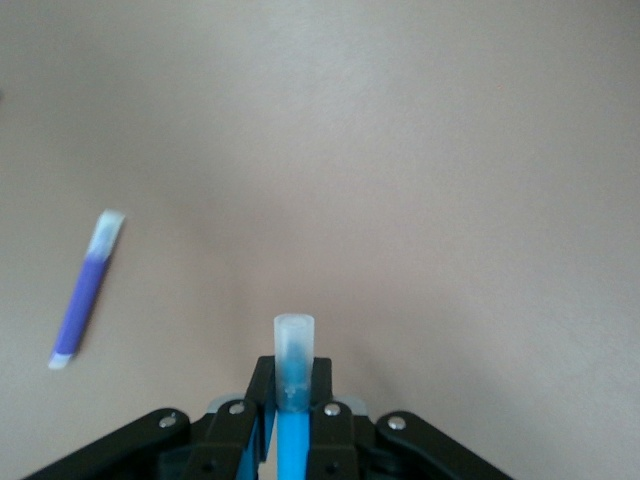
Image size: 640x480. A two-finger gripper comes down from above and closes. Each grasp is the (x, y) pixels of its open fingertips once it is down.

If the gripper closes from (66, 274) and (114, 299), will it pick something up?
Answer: Yes

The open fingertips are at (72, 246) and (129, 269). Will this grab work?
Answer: Yes

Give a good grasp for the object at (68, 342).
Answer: [[71, 280], [107, 299]]

